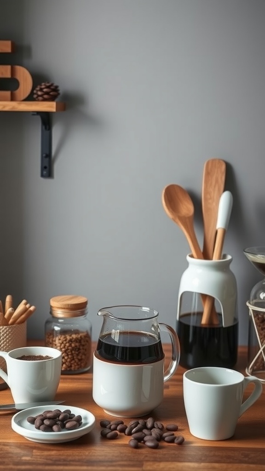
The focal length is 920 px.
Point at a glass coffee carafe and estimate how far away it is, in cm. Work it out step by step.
Location: (132, 361)
Endpoints: (126, 416), (137, 306)
Size in the image = √((137 − 126)² + (416 − 306)²) = 111 px
Actual size ≈ 15.2 cm
Depth = focal length × actual size / size in the image = 920 × 15.2 / 111 = 126.0 cm
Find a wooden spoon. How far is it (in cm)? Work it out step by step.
Location: (182, 218)
Endpoints: (172, 184), (209, 305)
Size in the image = √((209 − 172)² + (305 − 184)²) = 127 px
Actual size ≈ 20.5 cm
Depth = focal length × actual size / size in the image = 920 × 20.5 / 127 = 148.5 cm
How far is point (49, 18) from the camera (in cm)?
149.4
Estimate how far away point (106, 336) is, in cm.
127.4
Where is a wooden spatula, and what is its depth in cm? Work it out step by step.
Location: (211, 201)
Endpoints: (206, 259), (215, 158)
Size in the image = √((215 − 206)² + (259 − 158)²) = 101 px
Actual size ≈ 16.6 cm
Depth = focal length × actual size / size in the image = 920 × 16.6 / 101 = 151.2 cm
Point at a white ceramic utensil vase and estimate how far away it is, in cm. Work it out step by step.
Location: (192, 311)
Endpoints: (207, 365), (208, 260)
Size in the image = √((208 − 207)² + (365 − 260)²) = 105 px
Actual size ≈ 16.4 cm
Depth = focal length × actual size / size in the image = 920 × 16.4 / 105 = 143.7 cm
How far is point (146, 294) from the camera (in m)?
1.56
